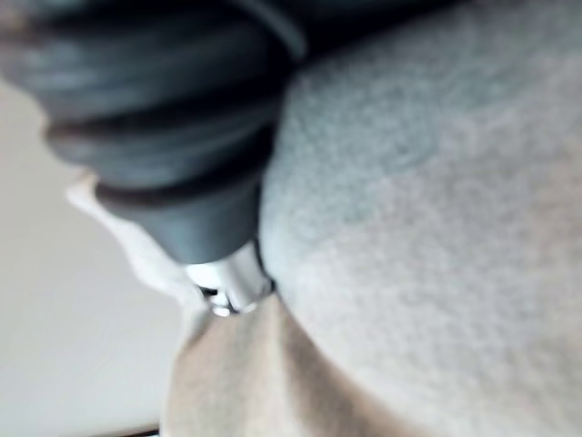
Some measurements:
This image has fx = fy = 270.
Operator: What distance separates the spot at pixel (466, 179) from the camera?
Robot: About 6.4 cm
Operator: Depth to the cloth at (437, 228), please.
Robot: About 6.6 cm
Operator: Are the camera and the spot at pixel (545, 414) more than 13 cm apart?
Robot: Nope
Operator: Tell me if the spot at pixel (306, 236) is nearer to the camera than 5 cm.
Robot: Nope
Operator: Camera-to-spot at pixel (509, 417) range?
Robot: About 6.3 cm
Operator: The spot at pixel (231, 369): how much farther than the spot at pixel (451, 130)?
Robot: About 2.2 cm
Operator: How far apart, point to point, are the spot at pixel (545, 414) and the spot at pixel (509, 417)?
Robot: About 0.7 cm
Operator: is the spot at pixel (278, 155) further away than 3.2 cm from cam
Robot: Yep
